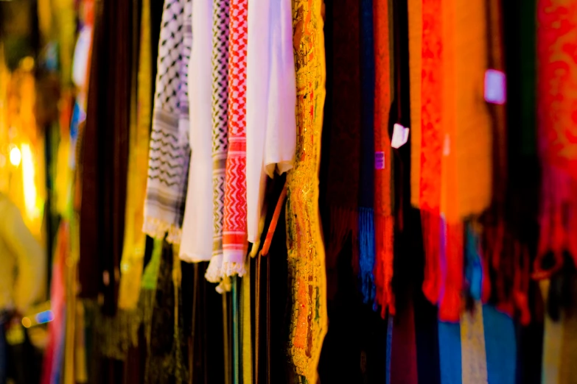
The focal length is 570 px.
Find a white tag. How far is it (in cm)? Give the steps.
Position in the image: (495, 87)
Edge pixels: (493, 69), (498, 104)
Size in pixels = √((498 − 493)² + (104 − 69)²) = 35 px
Actual size ≈ 9.0 cm
Depth = focal length × actual size / size in pixels = 570 × 9.0 / 35 = 146.6 cm
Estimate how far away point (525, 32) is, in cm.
143.7
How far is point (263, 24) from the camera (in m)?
1.87
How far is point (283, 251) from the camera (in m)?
1.94
